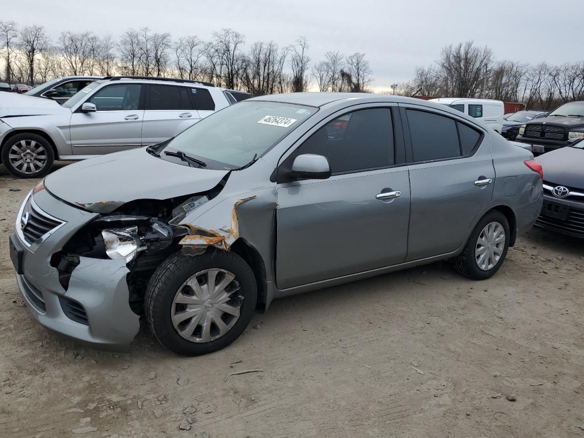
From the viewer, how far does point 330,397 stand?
119 inches

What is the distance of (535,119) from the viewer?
47.3 feet

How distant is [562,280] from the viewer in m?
5.21

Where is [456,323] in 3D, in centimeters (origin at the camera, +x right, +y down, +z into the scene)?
(133, 85, 408)

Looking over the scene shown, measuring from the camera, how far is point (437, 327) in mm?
3989

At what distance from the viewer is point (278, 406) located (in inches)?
115

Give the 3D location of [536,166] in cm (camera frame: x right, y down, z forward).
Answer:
(247, -53, 509)

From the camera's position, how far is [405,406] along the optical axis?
298 cm

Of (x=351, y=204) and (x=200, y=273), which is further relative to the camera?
(x=351, y=204)

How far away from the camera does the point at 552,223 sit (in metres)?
6.20

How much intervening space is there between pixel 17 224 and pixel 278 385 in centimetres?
215

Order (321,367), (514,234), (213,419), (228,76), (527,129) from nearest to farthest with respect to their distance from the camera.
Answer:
(213,419), (321,367), (514,234), (527,129), (228,76)

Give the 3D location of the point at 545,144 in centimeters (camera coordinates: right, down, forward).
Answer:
(662, -196, 1317)

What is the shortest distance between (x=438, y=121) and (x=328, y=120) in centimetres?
122

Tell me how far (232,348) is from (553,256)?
4.33m

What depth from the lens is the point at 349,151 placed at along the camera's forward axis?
12.7 feet

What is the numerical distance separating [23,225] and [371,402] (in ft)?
8.40

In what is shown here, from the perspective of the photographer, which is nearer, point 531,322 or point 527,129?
point 531,322

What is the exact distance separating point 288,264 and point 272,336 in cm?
58

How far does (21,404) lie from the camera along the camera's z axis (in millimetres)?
2764

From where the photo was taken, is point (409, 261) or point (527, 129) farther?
point (527, 129)

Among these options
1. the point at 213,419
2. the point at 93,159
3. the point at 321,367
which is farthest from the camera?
the point at 93,159

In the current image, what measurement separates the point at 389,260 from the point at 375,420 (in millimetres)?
1598
